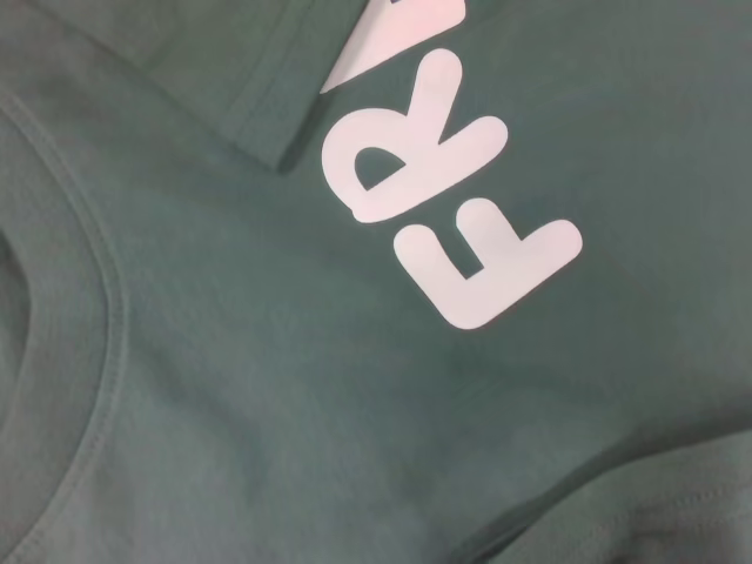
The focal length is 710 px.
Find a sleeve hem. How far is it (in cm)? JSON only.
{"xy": [282, 88], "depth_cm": 20.7}
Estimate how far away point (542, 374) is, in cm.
20.4
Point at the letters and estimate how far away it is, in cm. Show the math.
Location: (484, 233)
Opposite edges: (459, 207), (525, 294)
Size in pixels = sqrt((525 - 459)^2 + (294 - 207)^2) = 109 px
Physical size: about 3.2 cm
Distance from the camera = focal length * physical size / size in pixels = 710 * 3.2 / 109 = 20.8 cm
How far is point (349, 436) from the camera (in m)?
0.20
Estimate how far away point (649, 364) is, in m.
0.20
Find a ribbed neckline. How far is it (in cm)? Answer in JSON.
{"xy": [82, 329], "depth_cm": 20.1}
